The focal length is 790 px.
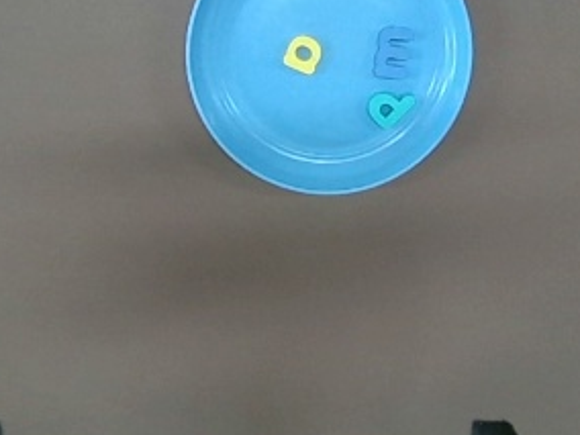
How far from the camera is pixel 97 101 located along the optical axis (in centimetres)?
56.7

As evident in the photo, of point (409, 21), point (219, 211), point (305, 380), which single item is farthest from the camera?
point (305, 380)

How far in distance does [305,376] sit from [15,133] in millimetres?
292

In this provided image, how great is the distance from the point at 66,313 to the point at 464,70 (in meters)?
0.35

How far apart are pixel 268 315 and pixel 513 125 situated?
23.6 centimetres

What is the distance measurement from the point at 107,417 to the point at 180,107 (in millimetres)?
263

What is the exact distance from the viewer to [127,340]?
63.1 cm

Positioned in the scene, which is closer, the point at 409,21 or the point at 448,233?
the point at 409,21

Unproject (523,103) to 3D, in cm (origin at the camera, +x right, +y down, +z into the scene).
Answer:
(17.1, -8.4, 57.4)

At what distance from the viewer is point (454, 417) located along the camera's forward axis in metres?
0.66

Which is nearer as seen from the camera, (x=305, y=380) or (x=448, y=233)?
(x=448, y=233)

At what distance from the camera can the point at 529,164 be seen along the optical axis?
23.22 inches

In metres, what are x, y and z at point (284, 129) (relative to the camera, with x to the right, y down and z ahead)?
(-0.004, -0.064, 0.570)

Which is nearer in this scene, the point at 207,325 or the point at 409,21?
the point at 409,21

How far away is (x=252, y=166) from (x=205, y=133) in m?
0.04

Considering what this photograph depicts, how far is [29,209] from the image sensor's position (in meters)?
0.59

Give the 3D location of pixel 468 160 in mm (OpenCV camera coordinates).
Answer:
(133, -43, 588)

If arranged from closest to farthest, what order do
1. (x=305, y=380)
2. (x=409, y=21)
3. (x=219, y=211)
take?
(x=409, y=21) → (x=219, y=211) → (x=305, y=380)

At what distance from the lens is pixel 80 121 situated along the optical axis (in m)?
0.57

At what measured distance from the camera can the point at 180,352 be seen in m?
0.64

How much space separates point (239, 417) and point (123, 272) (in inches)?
6.04

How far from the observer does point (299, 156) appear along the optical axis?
57.4cm

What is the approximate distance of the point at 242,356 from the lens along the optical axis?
63.7 centimetres
